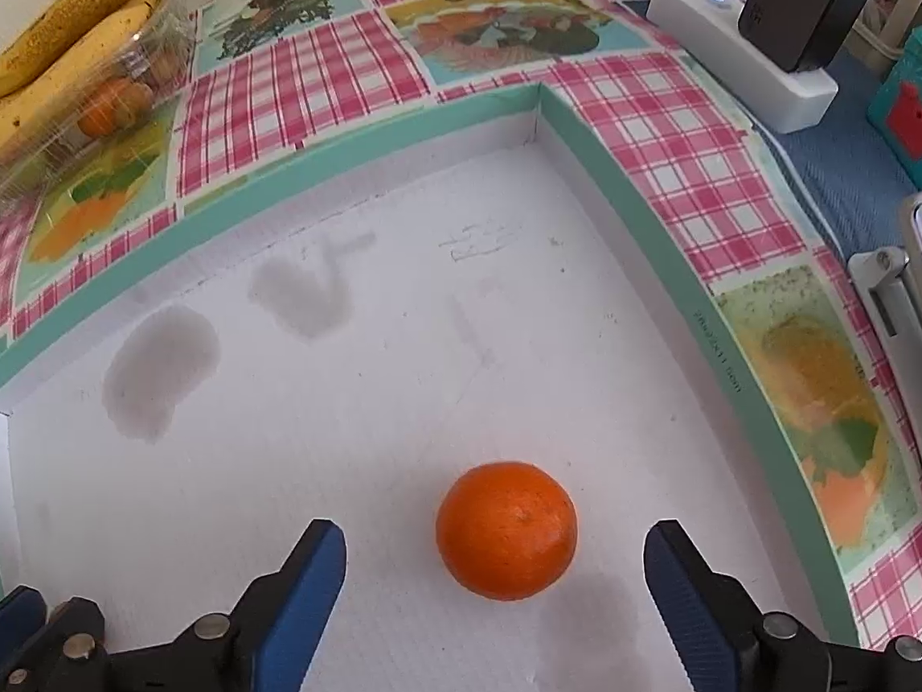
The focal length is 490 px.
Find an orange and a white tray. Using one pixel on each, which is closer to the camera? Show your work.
Orange: at (506, 530), depth ≈ 11.4 cm
White tray: at (663, 265), depth ≈ 14.4 cm
Comparison: 11.4 < 14.4
Answer: orange
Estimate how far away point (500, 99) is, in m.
0.156
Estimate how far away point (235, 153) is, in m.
0.183
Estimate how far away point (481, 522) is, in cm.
11.6
